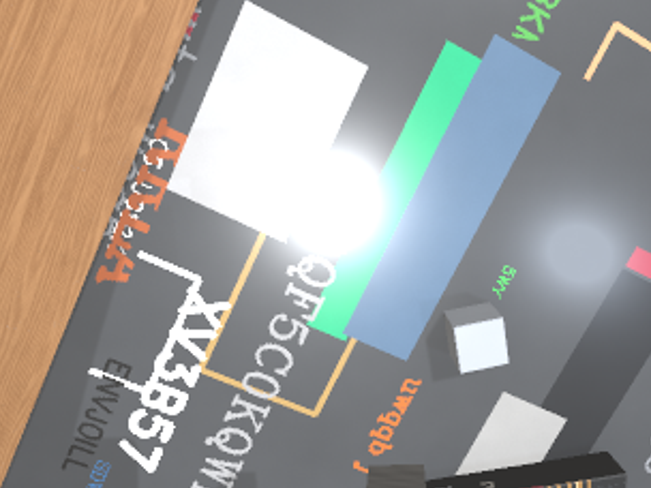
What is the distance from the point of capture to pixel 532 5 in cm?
22.9

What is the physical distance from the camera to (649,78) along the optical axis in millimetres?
235

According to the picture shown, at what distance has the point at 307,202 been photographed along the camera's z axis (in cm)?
24.7

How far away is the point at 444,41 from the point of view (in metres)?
0.233

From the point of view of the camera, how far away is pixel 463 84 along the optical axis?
9.30 inches

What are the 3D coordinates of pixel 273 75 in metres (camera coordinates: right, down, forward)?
(-0.020, -0.069, 0.236)

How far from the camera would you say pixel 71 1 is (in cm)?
81.1

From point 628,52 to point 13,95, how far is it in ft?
2.723

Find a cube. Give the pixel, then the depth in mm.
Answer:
(476, 337), 236 mm

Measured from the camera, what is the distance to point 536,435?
0.890 ft

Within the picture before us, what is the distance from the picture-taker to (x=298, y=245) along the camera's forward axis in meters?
0.251

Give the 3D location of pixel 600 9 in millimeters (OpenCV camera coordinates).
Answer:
(117, -99, 229)
